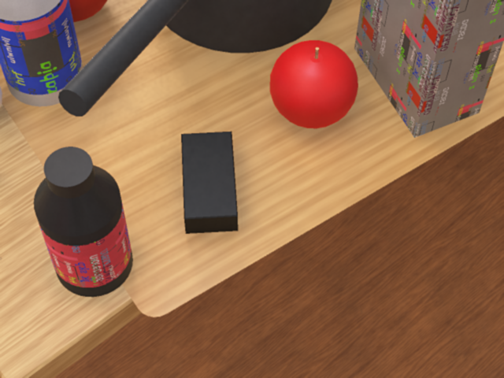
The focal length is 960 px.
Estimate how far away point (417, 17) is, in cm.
68.0
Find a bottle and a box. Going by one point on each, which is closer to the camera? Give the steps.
Bottle: pixel (83, 224), depth ≈ 60.6 cm
Box: pixel (209, 183), depth ≈ 70.7 cm
Compare the depths: 60.6 < 70.7
Closer to the camera: bottle
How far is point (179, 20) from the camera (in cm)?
79.6
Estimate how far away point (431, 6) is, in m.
0.656
